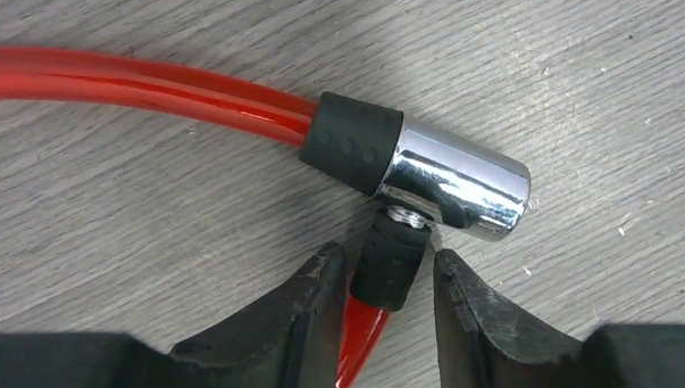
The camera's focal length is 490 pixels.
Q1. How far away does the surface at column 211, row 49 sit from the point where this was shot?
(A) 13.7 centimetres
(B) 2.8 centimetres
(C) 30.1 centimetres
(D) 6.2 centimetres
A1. A

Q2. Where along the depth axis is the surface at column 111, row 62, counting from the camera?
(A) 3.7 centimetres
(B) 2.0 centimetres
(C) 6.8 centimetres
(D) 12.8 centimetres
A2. D

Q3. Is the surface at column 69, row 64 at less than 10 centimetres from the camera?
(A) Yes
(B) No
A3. B

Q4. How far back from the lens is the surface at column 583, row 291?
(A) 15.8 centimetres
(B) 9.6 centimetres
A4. A

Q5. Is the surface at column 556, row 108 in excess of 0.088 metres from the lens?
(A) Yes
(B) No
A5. A

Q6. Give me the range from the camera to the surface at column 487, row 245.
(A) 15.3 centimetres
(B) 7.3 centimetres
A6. A

